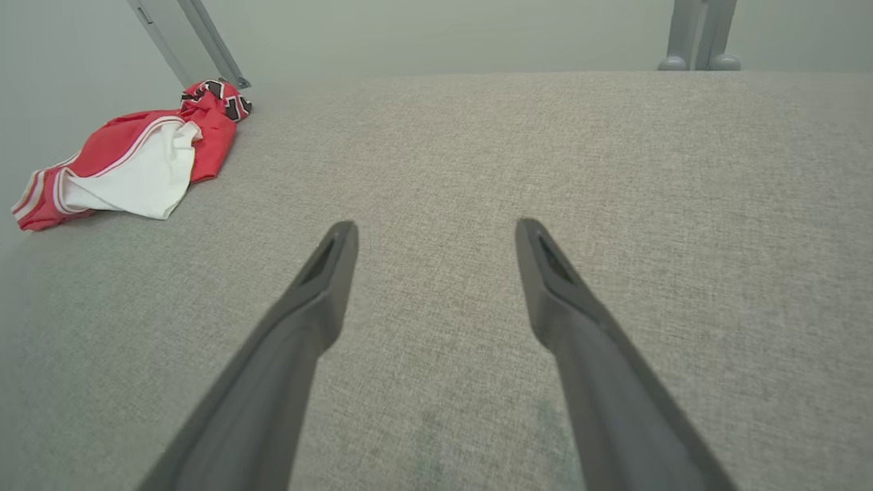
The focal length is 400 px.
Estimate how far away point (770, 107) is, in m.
0.267
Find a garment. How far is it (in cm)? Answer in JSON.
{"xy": [155, 150], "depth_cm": 38.9}
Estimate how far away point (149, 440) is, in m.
0.202
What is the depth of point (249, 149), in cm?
39.7
